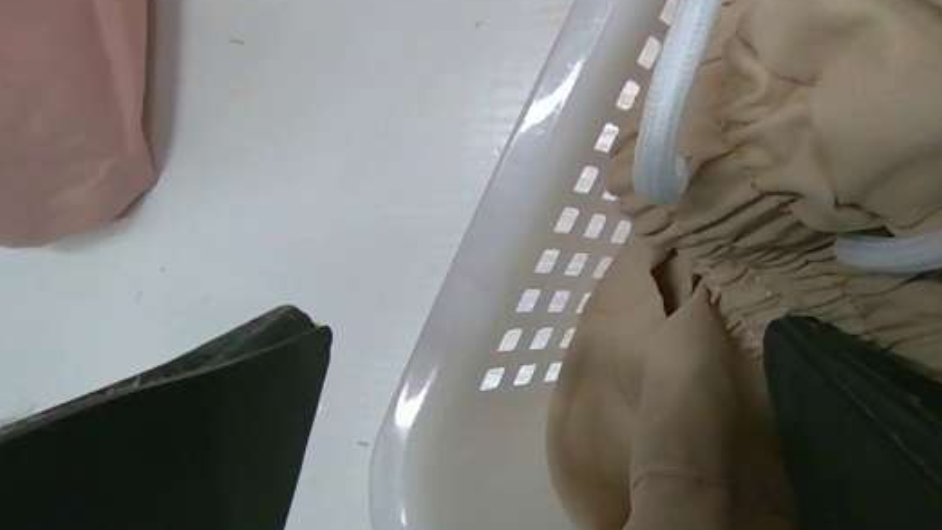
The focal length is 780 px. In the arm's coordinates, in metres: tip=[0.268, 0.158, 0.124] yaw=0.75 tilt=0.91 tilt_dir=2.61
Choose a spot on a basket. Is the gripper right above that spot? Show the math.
Basket: pixel (555, 252)
Where the gripper would land: (604, 303)
Offset right in the picture ≈ -0.008 m
Offset up in the picture ≈ 0.012 m
Picture right, in the arm's axes = (cos(yaw), sin(yaw)) = (cos(0.75), sin(0.75)) = (0.732, 0.682)
Picture up, in the arm's axes = (-sin(yaw), cos(yaw)) = (-0.682, 0.732)
Move = offset right × picture right + offset up × picture up = -0.008 × (0.732, 0.682) + 0.012 × (-0.682, 0.732) = (-0.014, 0.003) m
Target = tip + move = (0.268, 0.158) + (-0.014, 0.003) = (0.254, 0.161) m
Length of the move = √((-0.014)² + 0.003²) = 0.014 m
Lined up (within 0.02 m)? 0.014 < 0.02, so yes
